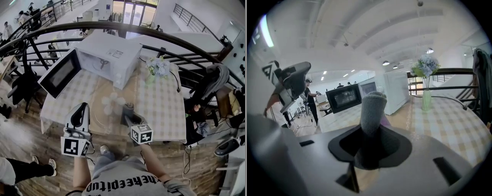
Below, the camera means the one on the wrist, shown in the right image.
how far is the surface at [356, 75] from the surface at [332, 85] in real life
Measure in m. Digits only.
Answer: 2.85
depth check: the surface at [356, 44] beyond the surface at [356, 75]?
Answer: no
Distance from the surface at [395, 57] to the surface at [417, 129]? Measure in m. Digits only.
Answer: 6.63
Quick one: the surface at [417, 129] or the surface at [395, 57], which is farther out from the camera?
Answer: surface at [395, 57]
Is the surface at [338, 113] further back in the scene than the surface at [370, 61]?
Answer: no
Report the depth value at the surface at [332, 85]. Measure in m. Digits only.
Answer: 5.60
